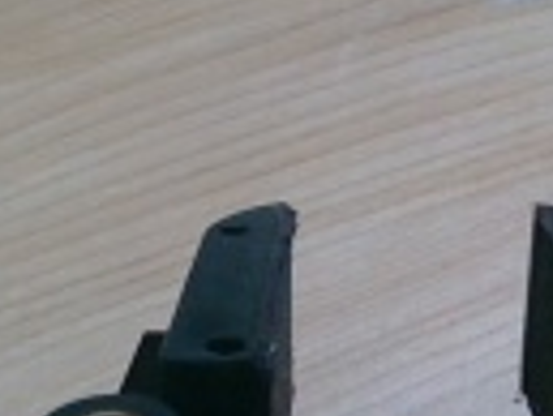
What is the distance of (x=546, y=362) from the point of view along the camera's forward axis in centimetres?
9.5

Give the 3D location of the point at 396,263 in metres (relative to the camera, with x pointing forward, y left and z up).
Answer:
(0.178, -0.023, -0.011)

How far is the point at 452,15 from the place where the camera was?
24.1cm

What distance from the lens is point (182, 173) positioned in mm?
199

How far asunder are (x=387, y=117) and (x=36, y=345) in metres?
0.09

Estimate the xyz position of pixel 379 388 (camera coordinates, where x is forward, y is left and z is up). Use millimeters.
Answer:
(158, -18, -31)

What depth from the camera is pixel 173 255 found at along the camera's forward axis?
181 mm

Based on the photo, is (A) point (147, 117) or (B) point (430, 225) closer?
(B) point (430, 225)

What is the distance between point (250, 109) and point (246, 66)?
0.65 inches

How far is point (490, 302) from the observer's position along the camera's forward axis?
0.560ft

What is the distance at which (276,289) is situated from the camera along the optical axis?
0.09 m

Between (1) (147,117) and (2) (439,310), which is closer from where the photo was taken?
(2) (439,310)

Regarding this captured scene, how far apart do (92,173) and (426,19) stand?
97 mm

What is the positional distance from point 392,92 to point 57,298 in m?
0.09

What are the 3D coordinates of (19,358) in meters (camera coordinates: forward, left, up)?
(0.164, 0.045, -0.026)

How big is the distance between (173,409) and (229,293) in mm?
14

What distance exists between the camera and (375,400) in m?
0.16

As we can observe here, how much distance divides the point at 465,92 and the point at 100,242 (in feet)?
0.30

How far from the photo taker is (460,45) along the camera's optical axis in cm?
23.1

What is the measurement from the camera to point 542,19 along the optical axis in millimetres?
239
